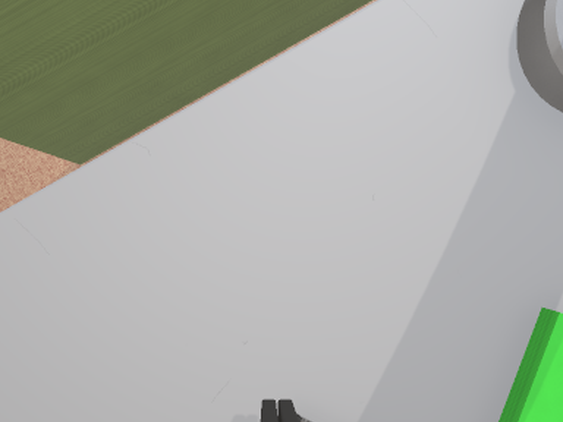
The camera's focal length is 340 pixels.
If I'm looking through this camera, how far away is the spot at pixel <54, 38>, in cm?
Approx. 47.0cm.

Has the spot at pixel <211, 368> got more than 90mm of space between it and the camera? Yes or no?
Yes.

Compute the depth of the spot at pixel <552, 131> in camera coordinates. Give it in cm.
Approx. 20.0cm.

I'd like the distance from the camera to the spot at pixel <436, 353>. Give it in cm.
Approx. 19.0cm.

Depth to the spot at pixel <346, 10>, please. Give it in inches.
Approx. 37.3in.

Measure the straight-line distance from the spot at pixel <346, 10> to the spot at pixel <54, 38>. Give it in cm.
Approx. 74.0cm.

